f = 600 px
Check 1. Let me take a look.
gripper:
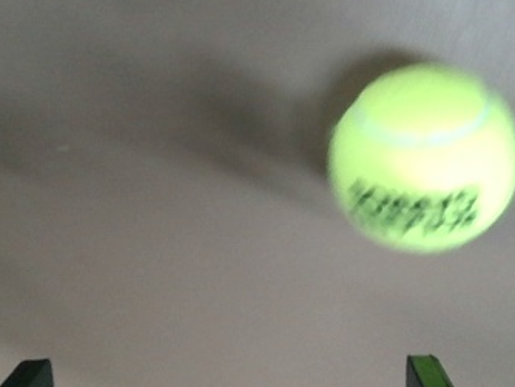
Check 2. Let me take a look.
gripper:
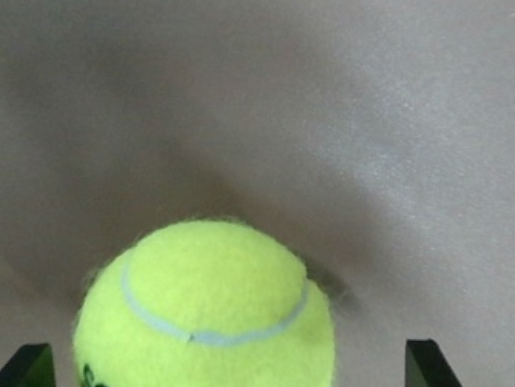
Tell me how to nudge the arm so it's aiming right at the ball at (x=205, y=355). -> left: 3 mm, then up: 22 mm
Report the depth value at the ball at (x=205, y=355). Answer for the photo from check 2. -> 124 mm
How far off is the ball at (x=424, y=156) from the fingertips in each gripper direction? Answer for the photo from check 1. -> right: 60 mm, then up: 55 mm, then forward: 32 mm
